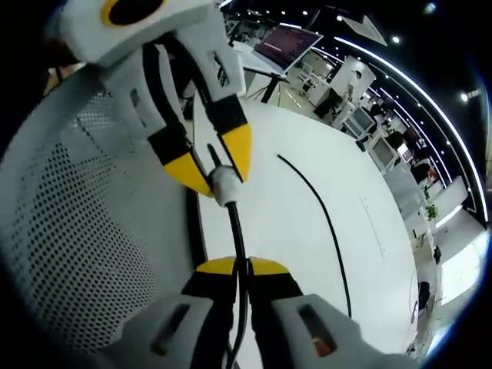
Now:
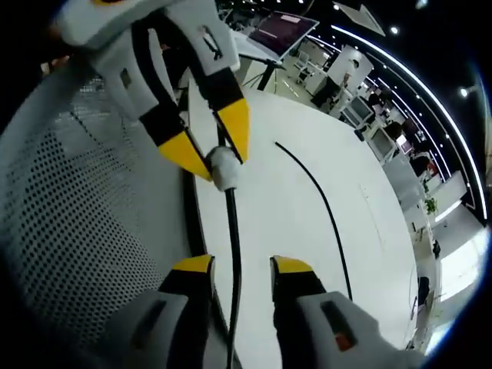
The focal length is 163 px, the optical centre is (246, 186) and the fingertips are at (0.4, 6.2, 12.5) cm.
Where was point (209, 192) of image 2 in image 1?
[211, 204]
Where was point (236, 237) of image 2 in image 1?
[241, 248]
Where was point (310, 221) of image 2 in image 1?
[309, 232]
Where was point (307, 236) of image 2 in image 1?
[306, 246]
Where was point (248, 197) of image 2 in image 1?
[250, 208]
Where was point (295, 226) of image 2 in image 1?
[295, 236]
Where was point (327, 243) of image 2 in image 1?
[326, 253]
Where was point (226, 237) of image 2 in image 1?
[230, 247]
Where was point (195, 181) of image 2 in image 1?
[198, 193]
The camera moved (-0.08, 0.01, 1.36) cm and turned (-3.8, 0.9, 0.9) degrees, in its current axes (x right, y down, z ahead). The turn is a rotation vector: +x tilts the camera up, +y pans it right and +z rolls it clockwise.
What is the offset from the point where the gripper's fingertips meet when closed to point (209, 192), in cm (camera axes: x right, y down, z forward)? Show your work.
Match in image 1: (211, 204)
Lens distortion: small
With the camera's turn undone = (211, 204) rotated by (3.8, -0.9, -0.9) degrees = (209, 194)
Parallax in y = 194 - 192 = 2 px, too small to triangulate
Depth: about 27.1 cm
Right of the camera = (x - centre x) * depth / focal length = (209 - 246) * 27.1 / 163 = -6.2 cm
Down from the camera = (y - centre y) * depth / focal length = (192 - 186) * 27.1 / 163 = 1.0 cm
Offset = (right, down, depth) - fingertips = (-6.2, 1.0, 27.1) - (0.4, 6.2, 12.5) = (-6.6, -5.2, 14.6) cm
Between the fingers? no
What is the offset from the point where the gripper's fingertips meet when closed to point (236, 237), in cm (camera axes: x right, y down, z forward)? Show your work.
Match in image 1: (241, 248)
Lens distortion: small
With the camera's turn undone = (241, 248) rotated by (3.8, -0.9, -0.9) degrees = (239, 236)
Parallax in x = 239 - 236 = 3 px, too small to triangulate
Depth: about 10.8 cm
Right of the camera = (x - centre x) * depth / focal length = (236 - 246) * 10.8 / 163 = -0.7 cm
Down from the camera = (y - centre y) * depth / focal length = (237 - 186) * 10.8 / 163 = 3.4 cm
Offset = (right, down, depth) - fingertips = (-0.7, 3.4, 10.8) - (0.4, 6.2, 12.5) = (-1.1, -2.8, -1.7) cm
Between the fingers? no
